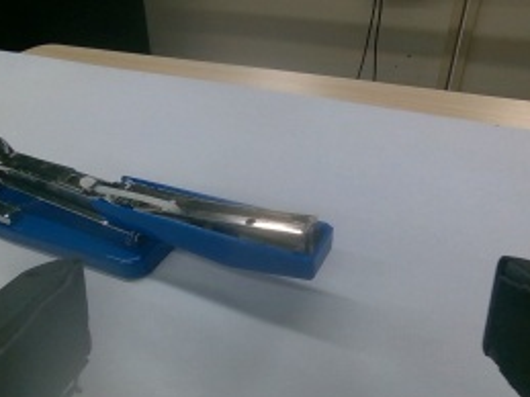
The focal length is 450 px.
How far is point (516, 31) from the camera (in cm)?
116.9
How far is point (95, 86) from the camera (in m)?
0.413
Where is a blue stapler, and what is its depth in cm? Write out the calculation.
Pixel: (113, 224)
Edge pixels: (131, 277), (154, 182)
Size in pixels = √((154 − 131)² + (277 − 182)²) = 98 px
True size ≈ 4.7 cm
Distance = focal length × true size ÷ size in pixels = 450 × 4.7 ÷ 98 = 21.6 cm
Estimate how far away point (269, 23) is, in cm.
140.0
